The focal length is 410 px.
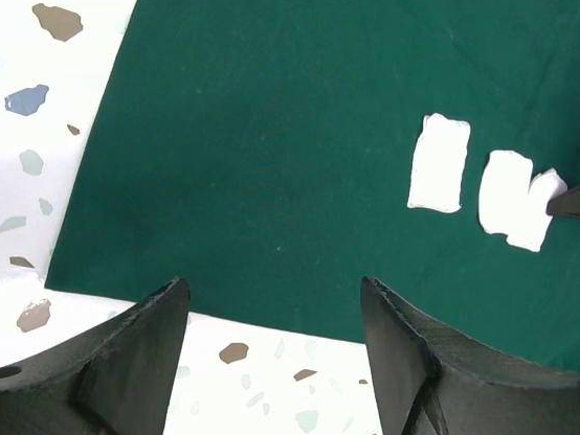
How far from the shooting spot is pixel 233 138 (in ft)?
0.753

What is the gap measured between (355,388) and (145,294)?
179 millimetres

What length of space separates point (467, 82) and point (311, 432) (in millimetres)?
283

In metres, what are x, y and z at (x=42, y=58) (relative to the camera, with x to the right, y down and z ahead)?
(-0.112, -0.072, 0.184)

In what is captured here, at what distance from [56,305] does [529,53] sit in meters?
0.373

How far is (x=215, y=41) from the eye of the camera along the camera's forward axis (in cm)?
21.5

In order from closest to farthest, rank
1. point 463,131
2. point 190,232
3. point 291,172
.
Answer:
point 190,232 → point 291,172 → point 463,131

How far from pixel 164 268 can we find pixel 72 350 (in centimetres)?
14.3

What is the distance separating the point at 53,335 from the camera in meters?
0.210

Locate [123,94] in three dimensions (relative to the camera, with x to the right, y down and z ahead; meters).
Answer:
(-0.082, -0.061, 0.201)

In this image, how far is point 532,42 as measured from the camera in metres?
0.318

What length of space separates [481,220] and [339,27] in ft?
0.626

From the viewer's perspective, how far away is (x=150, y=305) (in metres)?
0.114

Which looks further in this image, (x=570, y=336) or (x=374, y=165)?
(x=570, y=336)

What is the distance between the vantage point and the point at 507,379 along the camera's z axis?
0.061 metres

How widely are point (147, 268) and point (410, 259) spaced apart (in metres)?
0.188

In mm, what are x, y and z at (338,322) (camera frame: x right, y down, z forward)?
(34, 74, 287)

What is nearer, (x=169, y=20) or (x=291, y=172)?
(x=169, y=20)

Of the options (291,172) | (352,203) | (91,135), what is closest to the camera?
(91,135)

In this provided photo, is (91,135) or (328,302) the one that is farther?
(328,302)

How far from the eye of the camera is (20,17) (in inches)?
7.01

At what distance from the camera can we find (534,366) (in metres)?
0.073

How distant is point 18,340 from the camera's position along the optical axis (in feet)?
0.667
